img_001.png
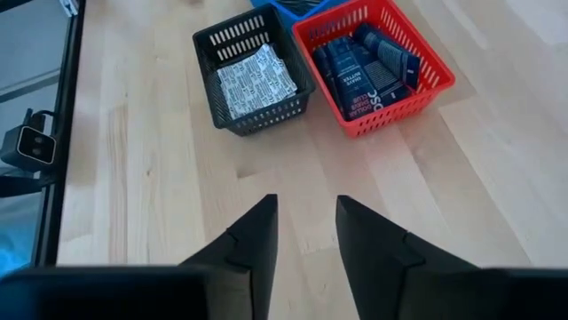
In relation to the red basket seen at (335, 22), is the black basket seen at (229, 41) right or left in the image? Left
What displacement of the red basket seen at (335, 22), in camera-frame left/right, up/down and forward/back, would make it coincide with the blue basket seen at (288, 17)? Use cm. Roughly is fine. 6 cm left, then 1 cm up, then 0 cm forward
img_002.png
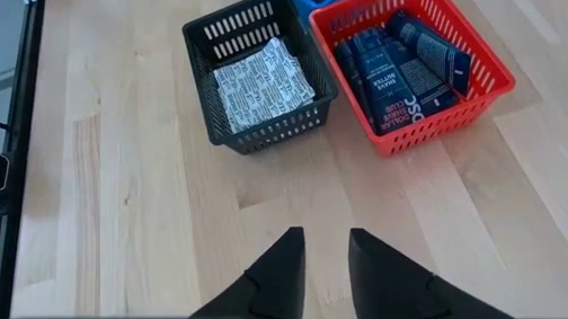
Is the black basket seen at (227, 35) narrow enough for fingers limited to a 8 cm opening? No
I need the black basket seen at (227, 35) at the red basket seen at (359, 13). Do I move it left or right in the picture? Right
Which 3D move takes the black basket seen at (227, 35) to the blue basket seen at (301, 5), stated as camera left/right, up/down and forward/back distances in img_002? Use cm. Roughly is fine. 8 cm right, then 2 cm up, then 3 cm back
